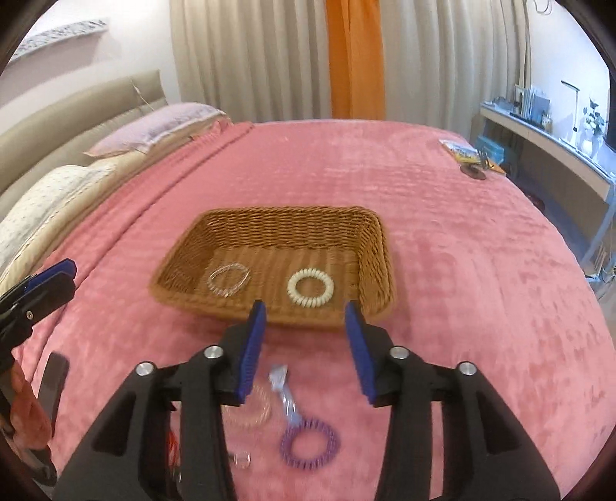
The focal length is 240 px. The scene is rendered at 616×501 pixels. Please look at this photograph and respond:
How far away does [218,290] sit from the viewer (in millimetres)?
307

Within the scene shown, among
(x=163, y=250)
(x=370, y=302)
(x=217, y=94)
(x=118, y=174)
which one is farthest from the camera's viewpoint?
(x=217, y=94)

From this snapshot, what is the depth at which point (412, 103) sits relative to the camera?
4.832ft

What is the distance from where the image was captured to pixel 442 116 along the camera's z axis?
1.46 m

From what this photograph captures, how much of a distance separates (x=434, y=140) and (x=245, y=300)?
3.227 ft

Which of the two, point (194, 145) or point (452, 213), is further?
point (194, 145)

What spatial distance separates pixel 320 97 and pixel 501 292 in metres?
1.83

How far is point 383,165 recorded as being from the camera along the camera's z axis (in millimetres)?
612

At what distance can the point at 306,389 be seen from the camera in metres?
0.21

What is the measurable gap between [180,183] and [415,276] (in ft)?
2.31

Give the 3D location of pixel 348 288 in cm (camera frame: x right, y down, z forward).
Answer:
(5.2, 4.8, 29.5)

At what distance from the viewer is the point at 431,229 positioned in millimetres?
384

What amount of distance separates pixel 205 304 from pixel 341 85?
6.142 ft

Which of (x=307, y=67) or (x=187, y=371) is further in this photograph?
(x=307, y=67)

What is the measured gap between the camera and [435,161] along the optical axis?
25.26 inches

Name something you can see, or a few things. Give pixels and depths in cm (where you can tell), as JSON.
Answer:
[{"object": "clear bracelet", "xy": [228, 280]}, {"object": "wicker basket", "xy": [369, 246], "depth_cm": 30.8}, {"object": "cream coil ring", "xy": [310, 287]}, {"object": "pink bedspread", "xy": [462, 289], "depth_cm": 27.9}]

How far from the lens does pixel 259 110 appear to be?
1.73m

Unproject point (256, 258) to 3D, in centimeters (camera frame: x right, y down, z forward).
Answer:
(-7.6, 1.1, 35.2)
